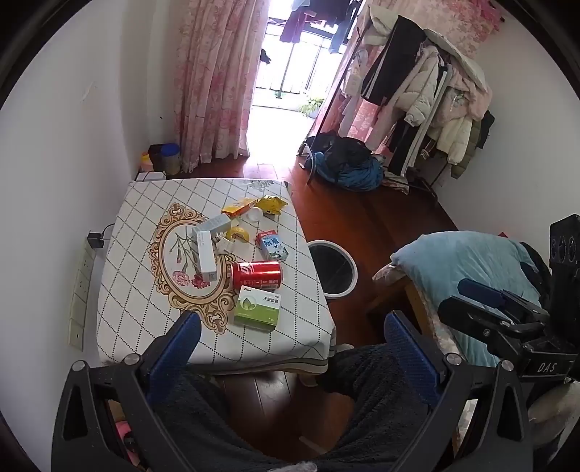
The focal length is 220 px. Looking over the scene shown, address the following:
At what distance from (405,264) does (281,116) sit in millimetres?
2319

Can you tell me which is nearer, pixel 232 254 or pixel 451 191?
pixel 232 254

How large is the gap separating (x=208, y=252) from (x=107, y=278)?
0.910 feet

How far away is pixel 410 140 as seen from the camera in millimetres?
1309

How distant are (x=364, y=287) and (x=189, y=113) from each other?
1397 mm

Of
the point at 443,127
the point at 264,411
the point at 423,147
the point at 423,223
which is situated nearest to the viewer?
the point at 264,411

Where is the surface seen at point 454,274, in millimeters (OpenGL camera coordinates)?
(539, -93, -595)

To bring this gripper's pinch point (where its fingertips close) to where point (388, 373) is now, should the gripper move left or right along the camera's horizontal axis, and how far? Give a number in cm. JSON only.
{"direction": "right", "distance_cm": 21.5}

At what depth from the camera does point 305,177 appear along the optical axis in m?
1.609

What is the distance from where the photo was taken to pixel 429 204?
195.6 centimetres

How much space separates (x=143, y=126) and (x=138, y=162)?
0.259 metres

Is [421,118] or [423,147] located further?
[423,147]

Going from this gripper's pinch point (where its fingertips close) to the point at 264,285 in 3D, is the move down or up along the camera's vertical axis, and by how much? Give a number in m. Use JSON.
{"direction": "down", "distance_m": 0.048}

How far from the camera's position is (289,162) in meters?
1.680

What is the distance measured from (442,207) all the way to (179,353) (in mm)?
2475

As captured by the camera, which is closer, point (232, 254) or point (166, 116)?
point (232, 254)

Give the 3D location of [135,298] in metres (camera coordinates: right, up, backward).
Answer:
(-0.354, -0.118, -0.401)

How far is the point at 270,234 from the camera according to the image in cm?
57.7

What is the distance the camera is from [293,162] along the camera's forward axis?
67.09 inches

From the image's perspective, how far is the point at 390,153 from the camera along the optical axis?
1.791 m

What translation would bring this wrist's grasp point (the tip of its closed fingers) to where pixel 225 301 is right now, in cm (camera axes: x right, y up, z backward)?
(-14.8, -8.7, -33.9)

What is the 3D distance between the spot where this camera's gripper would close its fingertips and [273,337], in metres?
0.357

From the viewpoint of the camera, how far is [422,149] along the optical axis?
147.8cm

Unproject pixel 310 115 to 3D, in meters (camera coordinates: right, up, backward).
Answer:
(0.239, 1.684, -2.506)

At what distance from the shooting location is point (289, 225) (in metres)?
0.656

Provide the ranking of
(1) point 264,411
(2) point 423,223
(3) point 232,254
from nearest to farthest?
(3) point 232,254
(1) point 264,411
(2) point 423,223

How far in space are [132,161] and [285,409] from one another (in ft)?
4.810
